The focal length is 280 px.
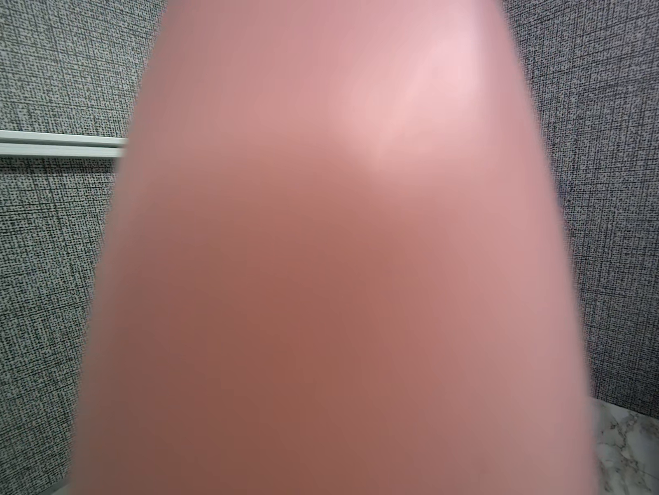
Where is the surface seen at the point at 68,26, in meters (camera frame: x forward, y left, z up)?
(0.415, 0.379, 0.300)

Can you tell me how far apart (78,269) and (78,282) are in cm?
2.1

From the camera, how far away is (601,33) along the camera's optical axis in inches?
17.97

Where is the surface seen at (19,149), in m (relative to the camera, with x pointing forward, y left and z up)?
(0.370, 0.403, 0.119)

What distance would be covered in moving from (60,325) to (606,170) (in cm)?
95.4

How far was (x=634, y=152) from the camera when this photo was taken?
454 millimetres

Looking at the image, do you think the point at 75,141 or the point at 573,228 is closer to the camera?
the point at 75,141

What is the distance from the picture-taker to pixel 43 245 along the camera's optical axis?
422 mm

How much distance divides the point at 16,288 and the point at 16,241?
6.5 centimetres

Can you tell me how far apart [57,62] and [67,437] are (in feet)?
1.784

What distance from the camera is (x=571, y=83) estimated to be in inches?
19.42

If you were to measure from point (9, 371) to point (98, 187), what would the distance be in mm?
278

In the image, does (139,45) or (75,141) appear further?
(139,45)

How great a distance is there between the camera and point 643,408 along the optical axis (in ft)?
1.607

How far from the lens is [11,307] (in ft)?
1.332

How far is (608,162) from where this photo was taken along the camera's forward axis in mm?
478

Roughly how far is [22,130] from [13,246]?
153 millimetres

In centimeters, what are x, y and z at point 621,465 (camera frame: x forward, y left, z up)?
(37.0, -40.9, -28.5)

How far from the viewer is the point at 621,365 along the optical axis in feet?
1.658

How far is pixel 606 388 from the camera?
523mm

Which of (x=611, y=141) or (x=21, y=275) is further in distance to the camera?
(x=611, y=141)
